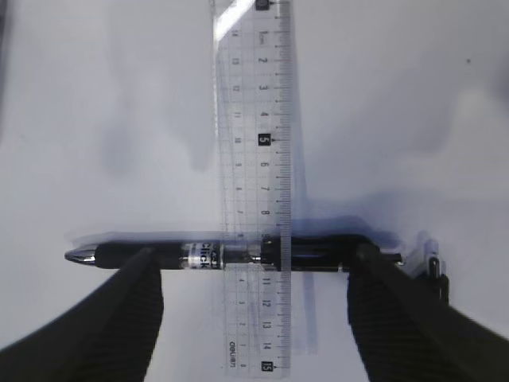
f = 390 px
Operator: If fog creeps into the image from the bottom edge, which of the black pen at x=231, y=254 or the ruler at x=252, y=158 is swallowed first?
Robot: the black pen
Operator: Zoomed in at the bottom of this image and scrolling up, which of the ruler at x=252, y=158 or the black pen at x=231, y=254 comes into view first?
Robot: the black pen
